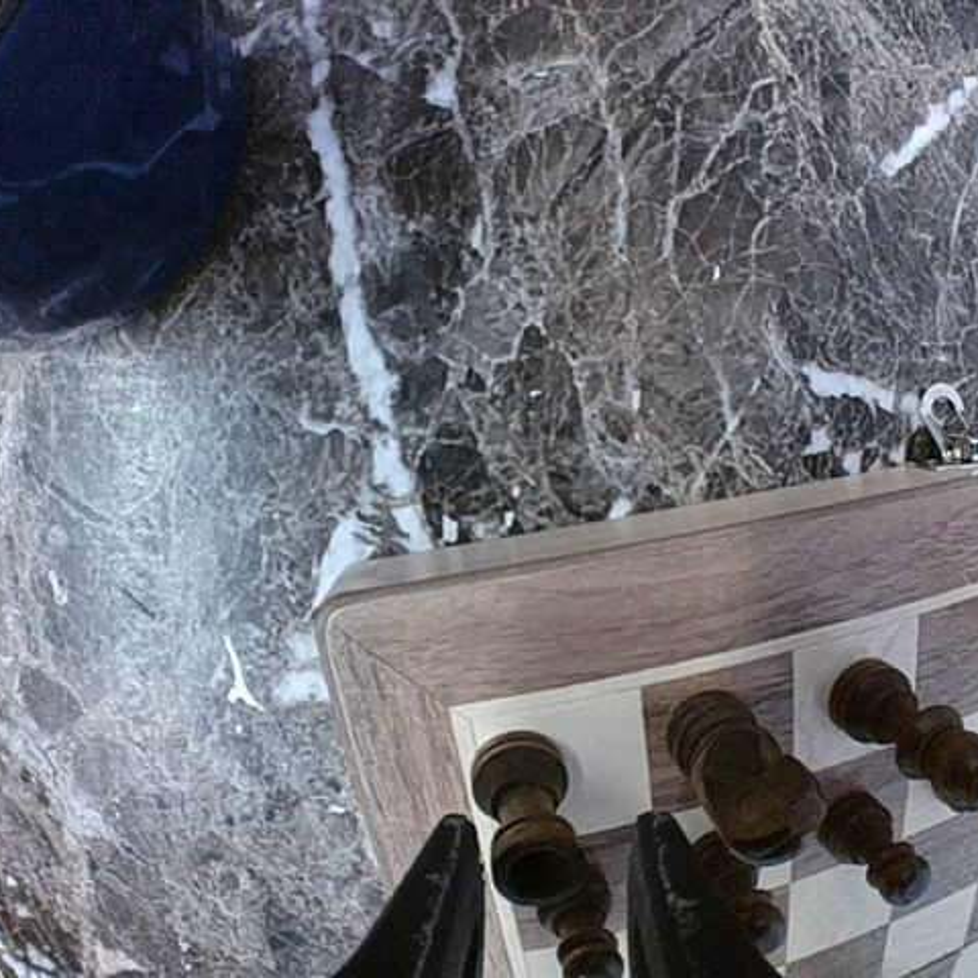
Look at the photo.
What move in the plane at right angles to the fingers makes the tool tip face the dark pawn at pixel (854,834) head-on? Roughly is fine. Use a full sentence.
Pointing the fingers straight at the dark pawn at pixel (854,834) calls for a shift of 63 millimeters to the right and 32 millimeters down.
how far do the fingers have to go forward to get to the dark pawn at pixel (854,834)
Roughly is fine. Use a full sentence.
The fingertips would draw level with the dark pawn at pixel (854,834) after a forward move of 20 millimeters.
